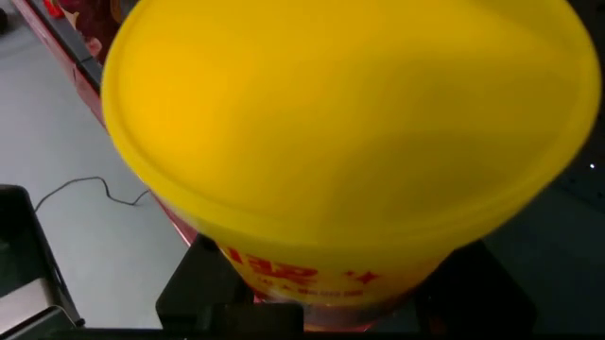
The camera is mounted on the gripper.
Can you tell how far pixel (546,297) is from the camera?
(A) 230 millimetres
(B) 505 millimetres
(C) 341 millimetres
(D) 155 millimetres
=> A
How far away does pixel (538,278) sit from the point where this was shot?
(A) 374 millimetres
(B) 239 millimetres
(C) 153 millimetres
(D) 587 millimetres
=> B
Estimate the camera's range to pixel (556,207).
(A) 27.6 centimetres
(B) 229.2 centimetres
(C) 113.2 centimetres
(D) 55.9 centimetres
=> A
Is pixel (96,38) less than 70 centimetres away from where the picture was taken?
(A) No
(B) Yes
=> B
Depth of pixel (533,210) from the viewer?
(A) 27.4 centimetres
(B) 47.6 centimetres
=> A
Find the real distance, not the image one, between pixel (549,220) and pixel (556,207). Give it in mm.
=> 18 millimetres
